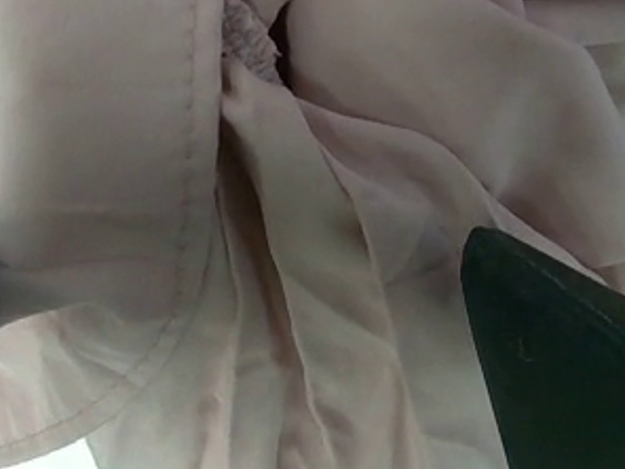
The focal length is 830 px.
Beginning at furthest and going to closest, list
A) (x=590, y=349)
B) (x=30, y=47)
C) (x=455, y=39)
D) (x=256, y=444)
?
(x=256, y=444)
(x=455, y=39)
(x=30, y=47)
(x=590, y=349)

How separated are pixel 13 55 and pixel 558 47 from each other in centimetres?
9.3

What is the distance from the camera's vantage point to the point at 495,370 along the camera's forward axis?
0.459 feet

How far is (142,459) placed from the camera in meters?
0.173

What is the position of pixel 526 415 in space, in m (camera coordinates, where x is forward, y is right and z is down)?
(0.126, 0.031, 0.026)

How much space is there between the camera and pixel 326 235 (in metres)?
0.146

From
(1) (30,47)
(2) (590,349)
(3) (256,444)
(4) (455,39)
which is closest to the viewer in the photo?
(2) (590,349)

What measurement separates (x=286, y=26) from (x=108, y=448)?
9.4cm

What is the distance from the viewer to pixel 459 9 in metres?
0.144

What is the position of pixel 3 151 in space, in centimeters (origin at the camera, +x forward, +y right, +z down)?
(12.8, -5.0, -1.3)

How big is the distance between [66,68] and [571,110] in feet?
0.298

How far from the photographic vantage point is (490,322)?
0.464 feet

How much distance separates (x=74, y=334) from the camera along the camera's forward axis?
15.0 cm

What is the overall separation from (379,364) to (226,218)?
0.043m

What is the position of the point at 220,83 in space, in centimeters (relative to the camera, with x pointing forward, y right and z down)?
(13.5, -1.5, -2.5)

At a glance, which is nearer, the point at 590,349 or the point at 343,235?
the point at 590,349

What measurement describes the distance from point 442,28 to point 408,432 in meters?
0.080

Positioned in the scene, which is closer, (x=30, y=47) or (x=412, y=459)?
(x=30, y=47)

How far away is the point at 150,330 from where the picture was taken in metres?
0.149

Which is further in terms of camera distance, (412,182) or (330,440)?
(330,440)

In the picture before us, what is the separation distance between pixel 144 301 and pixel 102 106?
3.6 centimetres

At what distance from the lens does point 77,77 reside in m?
0.128

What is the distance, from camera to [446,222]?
0.501ft
